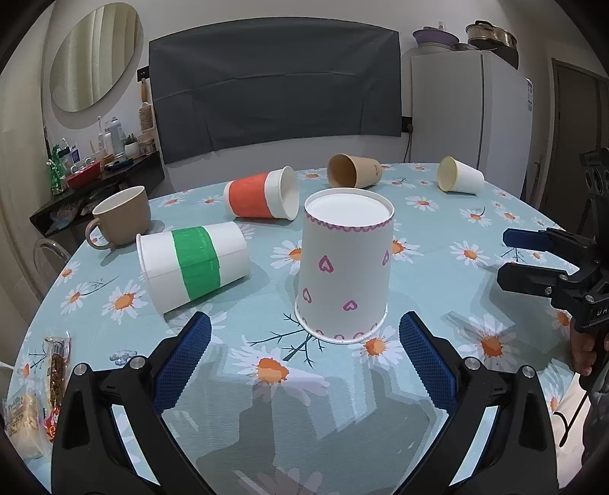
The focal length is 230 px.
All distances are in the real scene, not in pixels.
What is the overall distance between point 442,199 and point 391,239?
1.061ft

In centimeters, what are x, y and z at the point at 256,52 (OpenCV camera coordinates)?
(-19.5, -80.2, 69.7)

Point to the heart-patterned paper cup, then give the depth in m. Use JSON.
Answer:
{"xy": [345, 267], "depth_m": 0.128}

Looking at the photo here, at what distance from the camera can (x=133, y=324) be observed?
0.17 m

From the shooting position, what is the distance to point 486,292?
0.18 meters

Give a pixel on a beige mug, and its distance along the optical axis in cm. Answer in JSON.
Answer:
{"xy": [122, 217], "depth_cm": 25.8}

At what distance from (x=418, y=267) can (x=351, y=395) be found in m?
0.15

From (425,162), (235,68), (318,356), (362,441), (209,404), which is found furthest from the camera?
(425,162)

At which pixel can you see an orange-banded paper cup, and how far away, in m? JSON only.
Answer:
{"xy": [262, 194], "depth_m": 0.278}

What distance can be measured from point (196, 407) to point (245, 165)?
993mm

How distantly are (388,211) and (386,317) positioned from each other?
8.9 cm

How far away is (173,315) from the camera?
0.18 metres

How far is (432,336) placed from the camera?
0.08 meters

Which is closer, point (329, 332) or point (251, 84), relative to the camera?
point (329, 332)

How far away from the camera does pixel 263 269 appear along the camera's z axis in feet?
0.76

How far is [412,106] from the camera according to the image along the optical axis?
977mm

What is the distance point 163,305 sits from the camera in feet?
0.51

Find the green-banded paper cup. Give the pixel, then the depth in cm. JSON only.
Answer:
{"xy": [194, 262], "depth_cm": 16.6}

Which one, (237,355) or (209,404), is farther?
(237,355)

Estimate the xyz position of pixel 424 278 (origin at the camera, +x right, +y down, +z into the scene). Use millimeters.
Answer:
(118, 29, 206)

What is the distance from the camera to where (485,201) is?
14.70 inches
